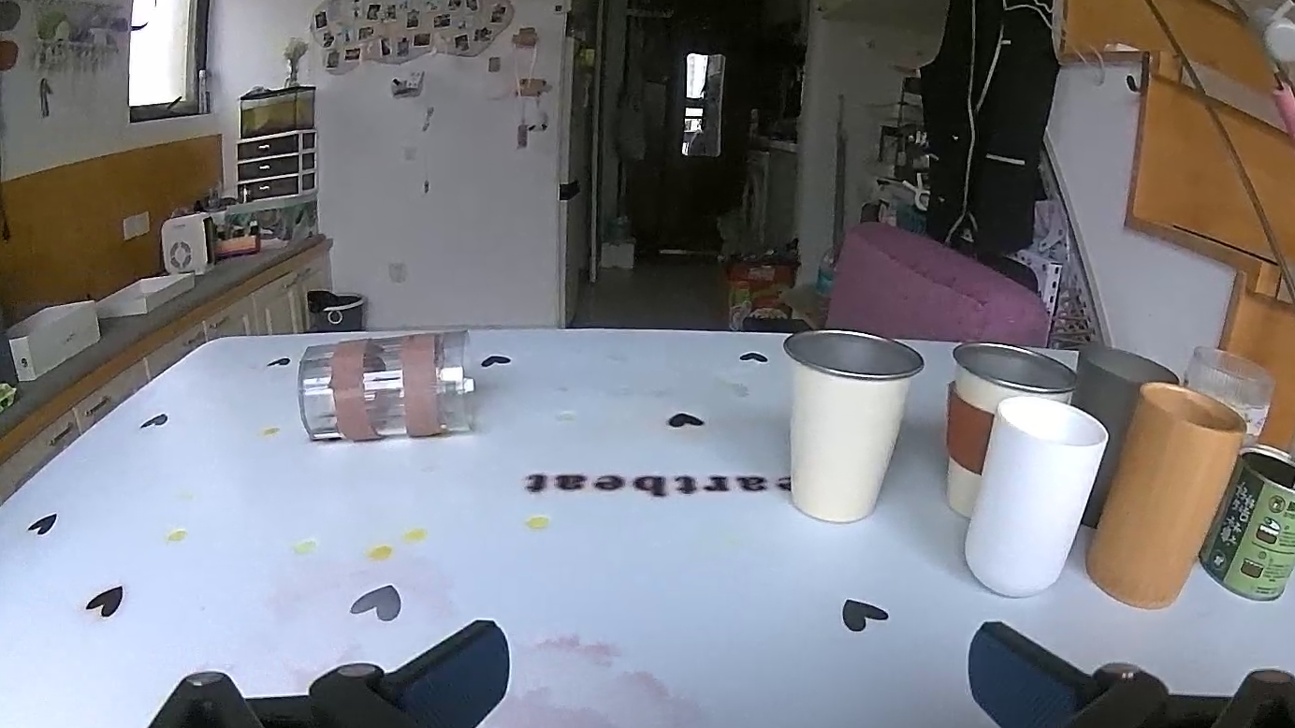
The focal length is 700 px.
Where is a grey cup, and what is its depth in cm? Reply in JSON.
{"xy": [1120, 382], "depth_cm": 38.9}
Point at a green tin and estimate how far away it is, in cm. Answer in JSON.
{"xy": [1265, 527], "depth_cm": 34.9}
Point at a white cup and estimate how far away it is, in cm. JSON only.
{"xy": [1031, 513], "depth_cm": 34.1}
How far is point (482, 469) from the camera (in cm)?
45.9
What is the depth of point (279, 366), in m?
0.61
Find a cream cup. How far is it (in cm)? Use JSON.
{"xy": [849, 429], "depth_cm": 39.5}
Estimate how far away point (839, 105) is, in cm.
254.3
